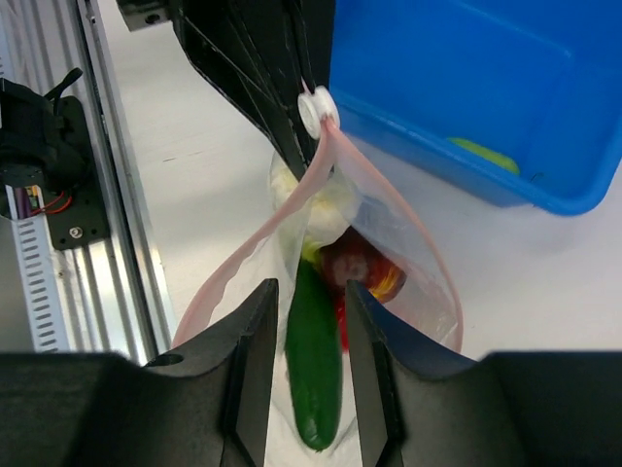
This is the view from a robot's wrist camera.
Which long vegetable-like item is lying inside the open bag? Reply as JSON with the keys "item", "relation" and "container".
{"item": "long green cucumber-like object", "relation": "in", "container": "open bag"}
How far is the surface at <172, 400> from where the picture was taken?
roughly 1.9 inches
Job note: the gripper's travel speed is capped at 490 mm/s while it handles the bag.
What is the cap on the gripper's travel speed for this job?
490 mm/s
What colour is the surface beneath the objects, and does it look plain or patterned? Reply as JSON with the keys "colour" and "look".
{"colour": "white", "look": "plain"}
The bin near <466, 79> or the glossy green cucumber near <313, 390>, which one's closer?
the glossy green cucumber
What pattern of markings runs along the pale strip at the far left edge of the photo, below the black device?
It has a row of evenly repeated slots running along it.
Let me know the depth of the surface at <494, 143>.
roughly 19.6 inches
